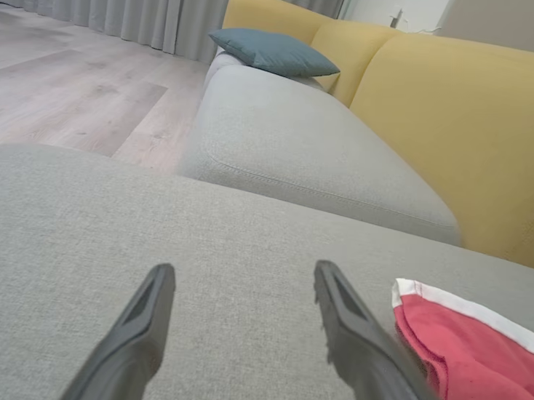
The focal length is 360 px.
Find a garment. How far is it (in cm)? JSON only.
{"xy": [489, 372], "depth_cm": 20.3}
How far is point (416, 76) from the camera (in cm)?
109.9
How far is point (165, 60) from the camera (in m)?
3.050
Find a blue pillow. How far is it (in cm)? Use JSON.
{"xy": [271, 52], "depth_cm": 155.8}
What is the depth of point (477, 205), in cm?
72.8
